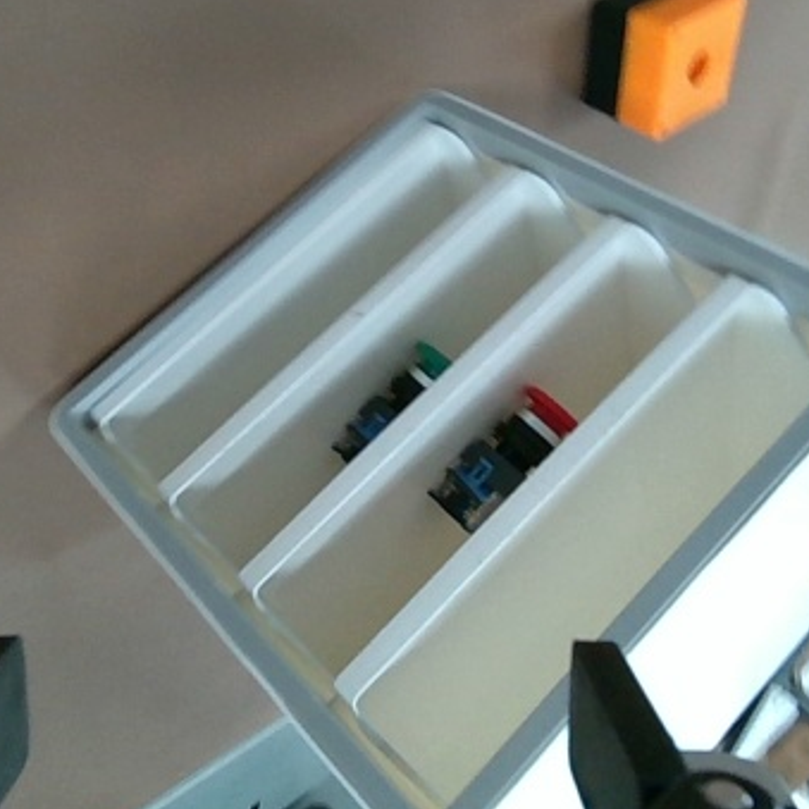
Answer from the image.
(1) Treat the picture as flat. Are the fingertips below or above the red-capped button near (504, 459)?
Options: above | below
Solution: below
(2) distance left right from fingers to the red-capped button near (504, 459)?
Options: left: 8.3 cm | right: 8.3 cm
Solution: right: 8.3 cm
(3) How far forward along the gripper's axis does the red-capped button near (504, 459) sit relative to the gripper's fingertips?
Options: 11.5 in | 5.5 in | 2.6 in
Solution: 11.5 in
